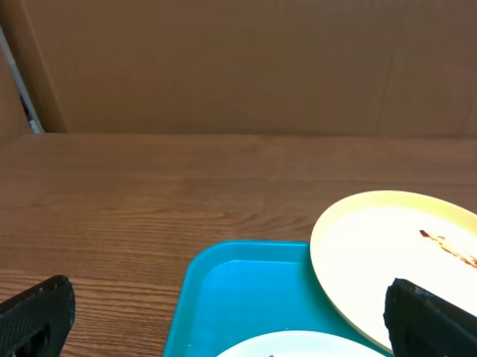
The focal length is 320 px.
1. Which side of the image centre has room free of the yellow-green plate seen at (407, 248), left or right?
left
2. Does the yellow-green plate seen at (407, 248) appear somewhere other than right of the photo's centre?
no
